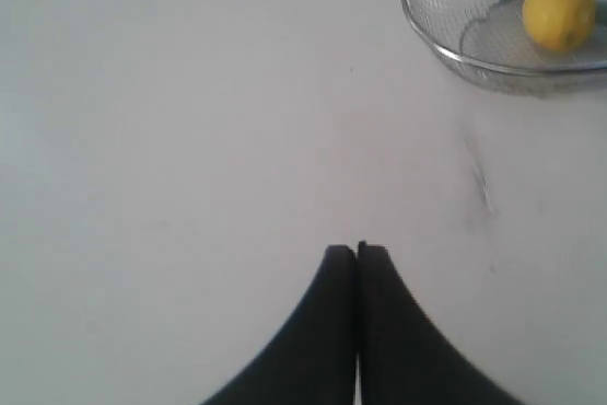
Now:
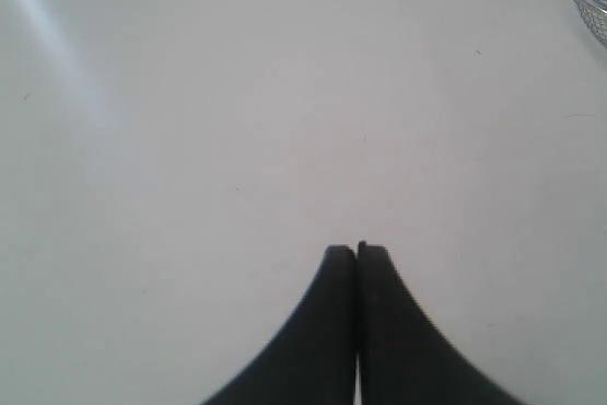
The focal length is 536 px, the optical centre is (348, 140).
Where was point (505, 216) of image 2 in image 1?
[378, 223]
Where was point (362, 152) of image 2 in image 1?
[262, 182]
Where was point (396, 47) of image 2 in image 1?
[281, 74]
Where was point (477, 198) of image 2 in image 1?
[356, 211]
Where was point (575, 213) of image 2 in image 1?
[428, 213]
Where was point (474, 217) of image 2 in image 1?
[354, 228]
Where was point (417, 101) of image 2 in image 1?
[303, 126]
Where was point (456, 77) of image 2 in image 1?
[333, 99]
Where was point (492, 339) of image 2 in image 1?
hidden
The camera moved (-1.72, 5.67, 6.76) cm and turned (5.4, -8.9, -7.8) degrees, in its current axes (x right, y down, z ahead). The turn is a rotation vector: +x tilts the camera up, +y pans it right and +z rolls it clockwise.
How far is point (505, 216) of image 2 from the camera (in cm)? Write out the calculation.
Match in image 1: (378, 223)
Lens distortion: small
Corrected for the turn = (378, 223) rotated by (-5.4, 8.9, 7.8) degrees = (449, 287)
Disparity in y = 287 - 216 = 71 px
Pixels from centre = 287 - 140 = 147 px
Depth = (focal length * move down - pixels from centre * move ahead) / disparity = (536 * 5.67 - 147 * 6.76) / 71 = (3039.12 - 993.72) / 71 = 2045.4 / 71 = 28.8 cm
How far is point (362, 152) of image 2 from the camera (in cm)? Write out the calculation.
Match in image 1: (262, 182)
Lens distortion: small
Corrected for the turn = (262, 182) rotated by (-5.4, 8.9, 7.8) degrees = (337, 226)
Disparity in y = 226 - 152 = 74 px
Pixels from centre = 226 - 140 = 86 px
Depth = (focal length * move down - pixels from centre * move ahead) / disparity = (536 * 5.67 - 86 * 6.76) / 74 = (3039.12 - 581.36) / 74 = 2457.76 / 74 = 33.2 cm
